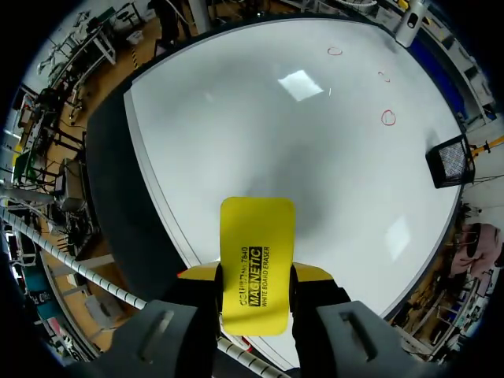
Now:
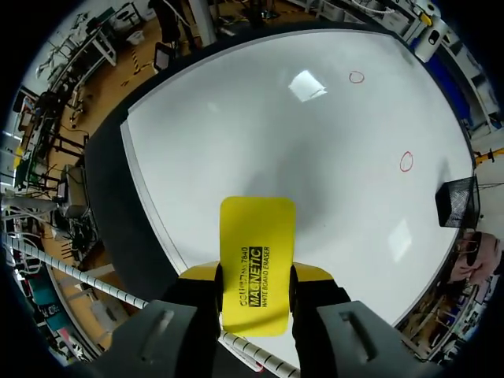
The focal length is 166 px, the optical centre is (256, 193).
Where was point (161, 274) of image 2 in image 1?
[142, 218]
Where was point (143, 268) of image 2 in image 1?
[126, 214]
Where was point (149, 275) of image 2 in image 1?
[130, 221]
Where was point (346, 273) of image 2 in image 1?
[337, 215]
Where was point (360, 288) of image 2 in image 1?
[356, 237]
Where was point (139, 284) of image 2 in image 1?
[120, 235]
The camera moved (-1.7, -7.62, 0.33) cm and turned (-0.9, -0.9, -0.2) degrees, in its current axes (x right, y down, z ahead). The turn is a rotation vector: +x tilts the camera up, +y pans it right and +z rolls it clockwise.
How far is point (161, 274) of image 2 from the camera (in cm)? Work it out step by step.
In image 1: (142, 218)
Lens distortion: too large to triangulate
Depth by eye ≈ 16.9 cm
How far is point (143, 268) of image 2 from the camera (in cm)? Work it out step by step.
In image 1: (126, 214)
Lens distortion: too large to triangulate
Depth by eye ≈ 17.0 cm
